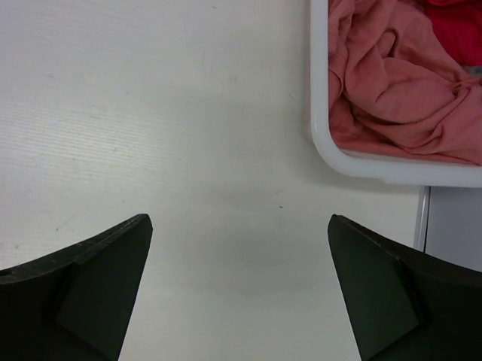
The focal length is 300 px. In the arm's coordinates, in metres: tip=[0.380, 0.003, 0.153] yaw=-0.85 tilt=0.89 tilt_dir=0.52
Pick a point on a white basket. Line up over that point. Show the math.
White basket: at (395, 171)
Going straight down, the gripper lands at: (205, 202)
Error right in the picture ≈ 0.135 m
Error up in the picture ≈ 0.026 m
Picture right, in the arm's axes = (cos(yaw), sin(yaw)) = (cos(-0.85), sin(-0.85)) = (0.660, -0.751)
Picture up, in the arm's axes = (-sin(yaw), cos(yaw)) = (0.751, 0.660)
Move = error right × picture right + error up × picture up = 0.135 × (0.660, -0.751) + 0.026 × (0.751, 0.660) = (0.109, -0.084) m
Goal = tip + move = (0.380, 0.003) + (0.109, -0.084) = (0.489, -0.081) m
Distance to move = √(0.109² + (-0.084)²) = 0.138 m
Lined up before the move (within 0.02 m)? 0.138 ≥ 0.02, so no
